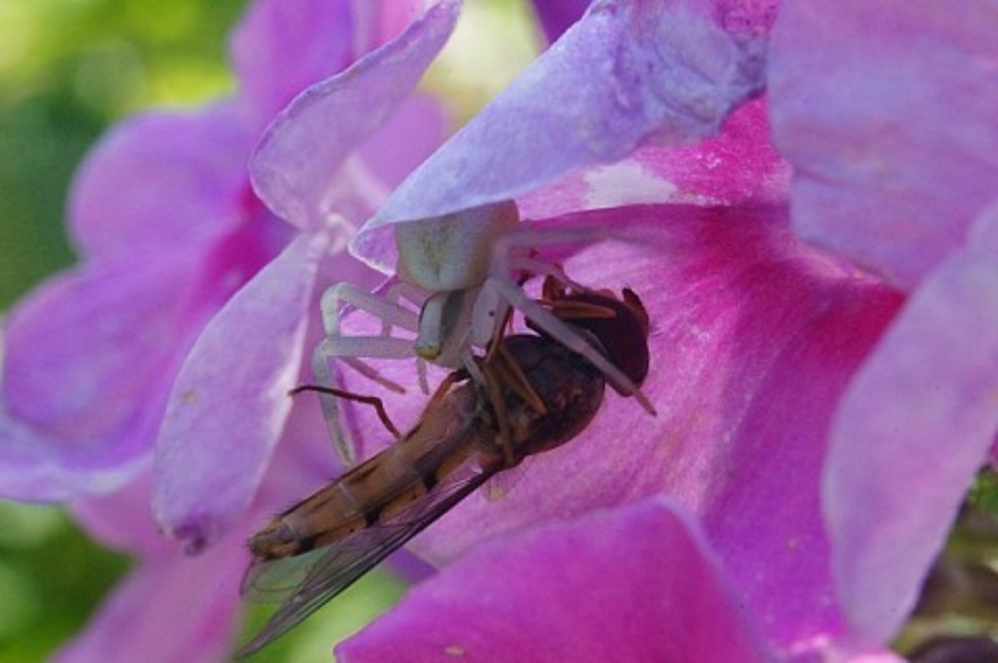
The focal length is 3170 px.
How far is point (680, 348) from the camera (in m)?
0.07
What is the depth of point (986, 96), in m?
0.06
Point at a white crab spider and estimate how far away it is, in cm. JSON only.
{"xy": [454, 302], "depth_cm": 7.2}
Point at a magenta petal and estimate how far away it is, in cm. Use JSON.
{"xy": [233, 398], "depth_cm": 7.3}
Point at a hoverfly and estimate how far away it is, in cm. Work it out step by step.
Position in the image: (448, 454)
Opposite edges: (240, 653), (643, 308)
Size in pixels = √((643 − 240)² + (653 − 308)²) = 531 px
Real size ≈ 1.2 cm
Distance = focal length × real size / size in pixels = 3170 × 1.2 / 531 = 7.2 cm
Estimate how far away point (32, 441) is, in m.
0.09
